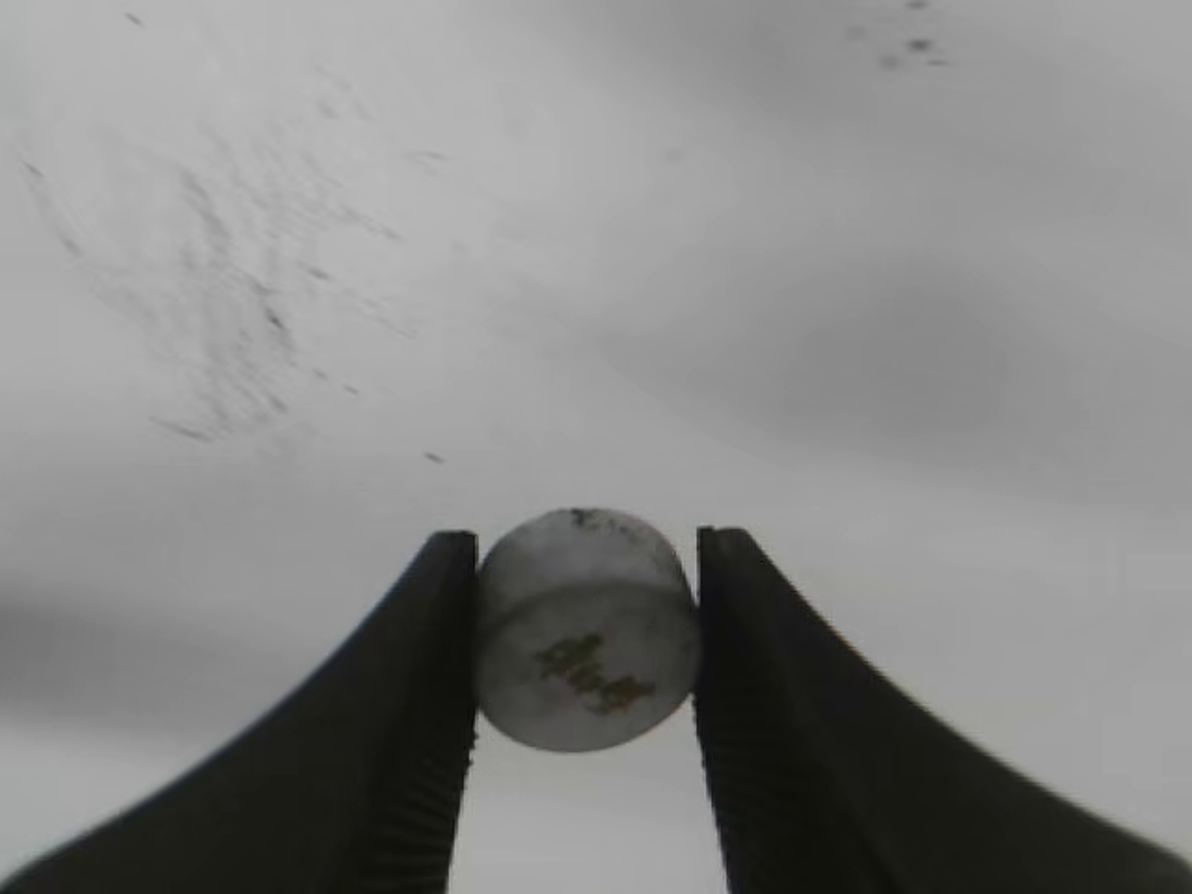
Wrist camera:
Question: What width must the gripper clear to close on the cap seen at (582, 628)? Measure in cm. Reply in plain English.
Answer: The span of the cap seen at (582, 628) from edge to edge is 2.6 cm.

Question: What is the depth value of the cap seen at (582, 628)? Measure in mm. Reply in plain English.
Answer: Relative to the camera, the cap seen at (582, 628) sits at a depth of 104 mm.

